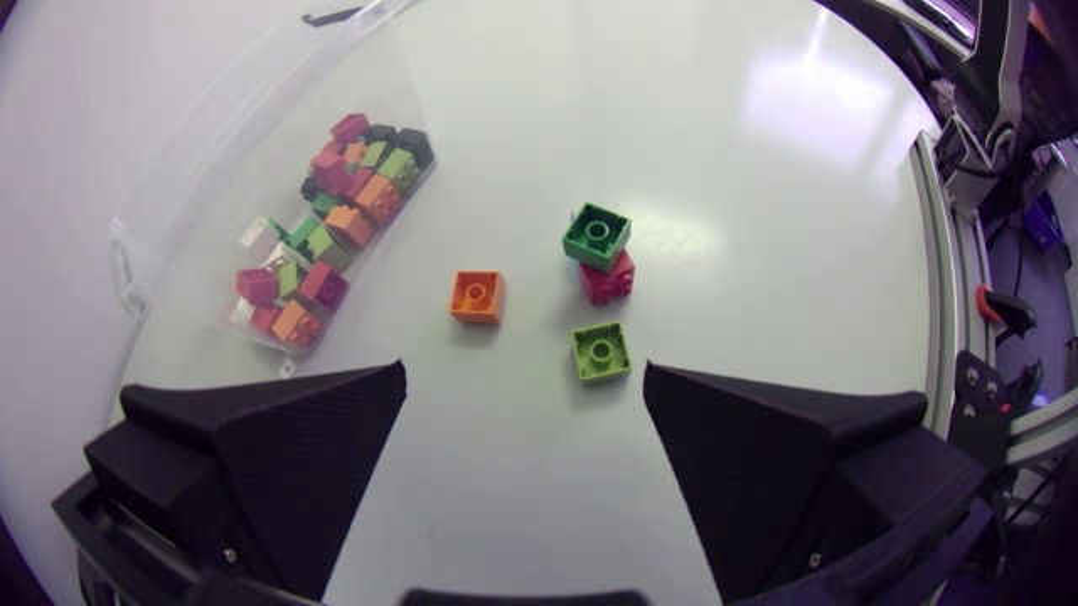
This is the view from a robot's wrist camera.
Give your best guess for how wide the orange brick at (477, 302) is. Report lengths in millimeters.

Best guess: 37 millimeters.

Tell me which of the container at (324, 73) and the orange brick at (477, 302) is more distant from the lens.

The orange brick sits farther back.

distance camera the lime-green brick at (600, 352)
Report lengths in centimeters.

Somewhere near 23.2 centimeters.

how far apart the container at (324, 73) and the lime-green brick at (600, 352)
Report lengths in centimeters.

Just about 24.7 centimeters.

